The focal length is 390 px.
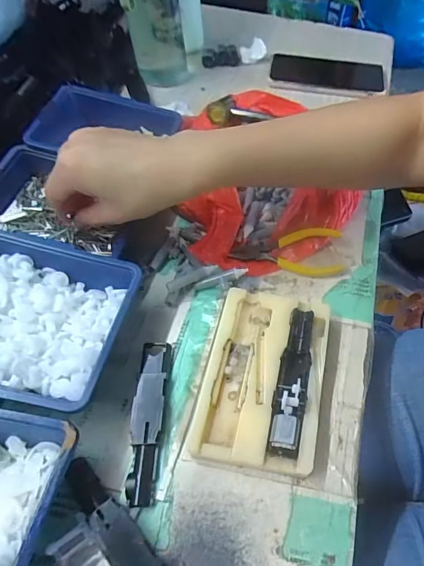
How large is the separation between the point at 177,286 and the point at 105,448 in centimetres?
14.0

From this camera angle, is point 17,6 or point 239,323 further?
point 17,6

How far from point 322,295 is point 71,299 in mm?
212

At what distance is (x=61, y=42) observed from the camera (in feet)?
1.835

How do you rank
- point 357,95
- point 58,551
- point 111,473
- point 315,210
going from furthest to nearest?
point 357,95, point 315,210, point 111,473, point 58,551

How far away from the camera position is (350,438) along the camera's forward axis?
28.1cm

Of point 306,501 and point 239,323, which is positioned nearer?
point 306,501

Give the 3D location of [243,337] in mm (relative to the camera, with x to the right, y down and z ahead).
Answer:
(28, 46, 320)

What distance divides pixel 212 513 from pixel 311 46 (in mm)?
708

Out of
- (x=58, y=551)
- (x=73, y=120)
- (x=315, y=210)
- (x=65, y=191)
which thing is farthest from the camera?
(x=73, y=120)

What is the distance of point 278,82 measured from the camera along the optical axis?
542mm

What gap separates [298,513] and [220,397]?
9.8 cm

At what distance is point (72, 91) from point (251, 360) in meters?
0.348

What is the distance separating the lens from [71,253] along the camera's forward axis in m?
0.335

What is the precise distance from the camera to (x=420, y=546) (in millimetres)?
290

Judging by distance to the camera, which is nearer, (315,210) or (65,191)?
(65,191)

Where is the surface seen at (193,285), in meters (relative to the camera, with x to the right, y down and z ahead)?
(-0.014, 0.004, 0.364)

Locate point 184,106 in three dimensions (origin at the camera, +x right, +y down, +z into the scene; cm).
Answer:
(-2.9, -21.7, 51.9)

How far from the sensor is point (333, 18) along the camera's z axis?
1.595 meters

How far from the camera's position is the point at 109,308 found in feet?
1.076

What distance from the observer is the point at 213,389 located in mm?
295

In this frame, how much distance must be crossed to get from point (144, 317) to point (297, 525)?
8.04 inches

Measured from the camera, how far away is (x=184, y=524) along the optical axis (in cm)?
26.2
